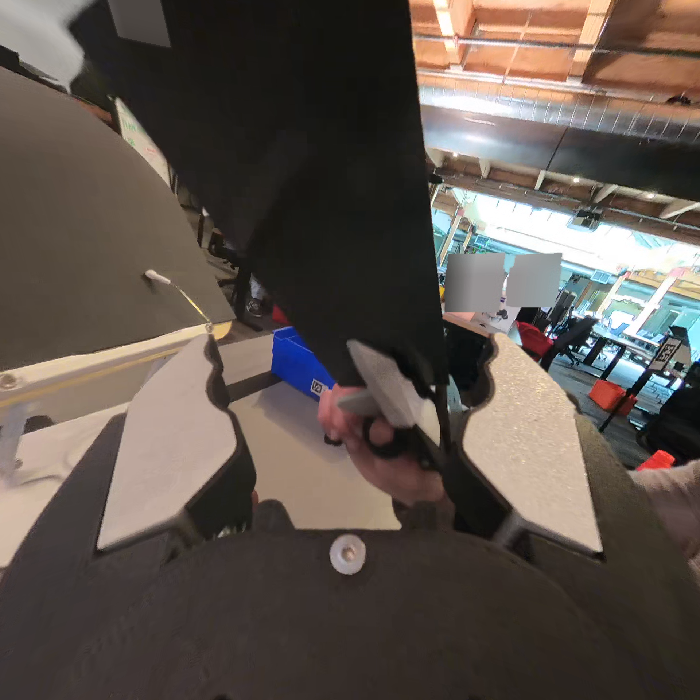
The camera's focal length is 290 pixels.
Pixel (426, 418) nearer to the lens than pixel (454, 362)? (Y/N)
Y.
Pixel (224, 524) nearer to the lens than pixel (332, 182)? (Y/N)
Y.
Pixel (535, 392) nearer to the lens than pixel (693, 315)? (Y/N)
Y.
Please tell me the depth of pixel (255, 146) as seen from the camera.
Close to 8.3 centimetres.
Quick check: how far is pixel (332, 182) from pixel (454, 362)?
Straight line: 302.6 centimetres.
